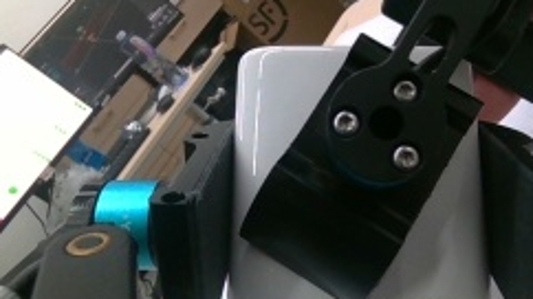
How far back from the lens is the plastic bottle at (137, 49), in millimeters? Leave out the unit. 1603
